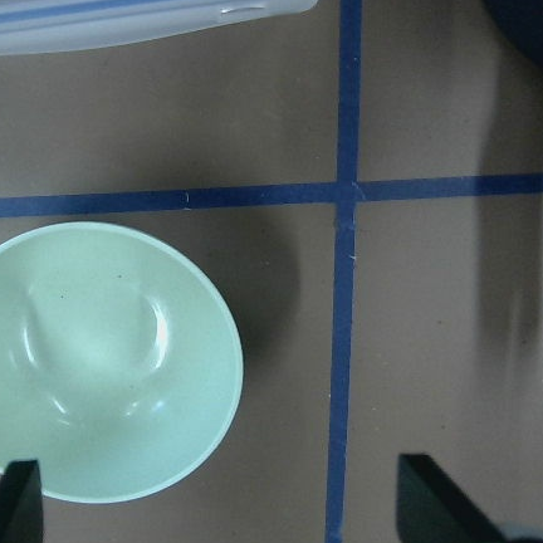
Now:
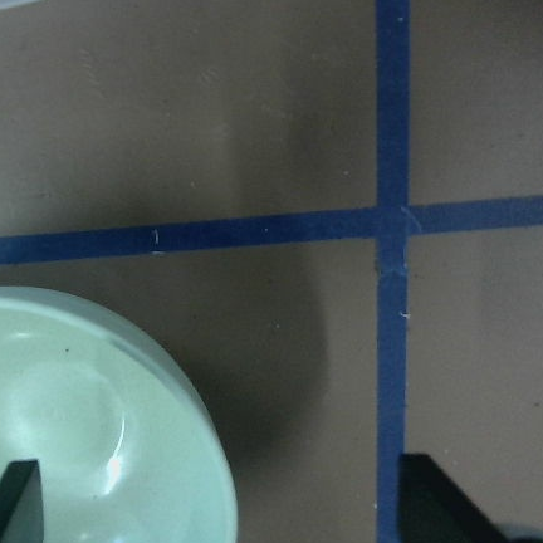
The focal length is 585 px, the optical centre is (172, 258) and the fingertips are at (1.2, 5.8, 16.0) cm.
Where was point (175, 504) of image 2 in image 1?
[194, 382]
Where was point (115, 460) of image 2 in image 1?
[148, 359]
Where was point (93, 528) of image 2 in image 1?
[130, 408]
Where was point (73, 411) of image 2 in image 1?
[120, 323]
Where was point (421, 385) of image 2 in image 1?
[363, 307]
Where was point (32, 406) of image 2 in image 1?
[90, 319]
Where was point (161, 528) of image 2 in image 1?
[182, 403]
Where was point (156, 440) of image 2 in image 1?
[181, 340]
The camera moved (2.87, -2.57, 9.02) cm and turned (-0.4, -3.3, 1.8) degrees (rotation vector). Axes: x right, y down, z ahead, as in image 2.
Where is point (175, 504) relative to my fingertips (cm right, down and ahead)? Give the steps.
Same point in image 1: (194, 382)
Lens distortion: small
Without the rotation = (194, 382) rotated by (0.4, 3.3, -1.8) degrees = (232, 377)
Disparity in y = 377 - 504 = -127 px
Pixels from centre = 377 - 258 = 119 px
Depth = (focal length × move down - pixels from centre × move ahead) / disparity = (585 × (-2.57) - 119 × 9.02) / (-127) = (-1503.45 - 1073.38) / (-127) = -2576.83 / (-127) = 20.3 cm
Right of the camera = (x - centre x) × depth / focal length = (175 - 172) × 20.3 / 585 = 0.1 cm
Down from the camera = (y - centre y) × depth / focal length = (504 - 258) × 20.3 / 585 = 8.5 cm
Offset = (right, down, depth) - fingertips = (0.1, 8.5, 20.3) - (1.2, 5.8, 16.0) = (-1.1, 2.7, 4.3) cm
Between the fingers? no
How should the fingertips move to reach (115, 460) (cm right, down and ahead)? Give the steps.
Same point in image 1: (148, 359)
Lens distortion: small
Without the rotation = (148, 359) rotated by (0.4, 3.3, -1.8) degrees = (185, 355)
Disparity in y = 355 - 460 = -105 px
Pixels from centre = 355 - 258 = 97 px
Depth = (focal length × move down - pixels from centre × move ahead) / disparity = (585 × (-2.57) - 97 × 9.02) / (-105) = (-1503.45 - 874.94) / (-105) = -2378.39 / (-105) = 22.7 cm
Right of the camera = (x - centre x) × depth / focal length = (115 - 172) × 22.7 / 585 = -2.2 cm
Down from the camera = (y - centre y) × depth / focal length = (460 - 258) × 22.7 / 585 = 7.8 cm
Offset = (right, down, depth) - fingertips = (-2.2, 7.8, 22.7) - (1.2, 5.8, 16.0) = (-3.4, 2.0, 6.7) cm
Between the fingers? no
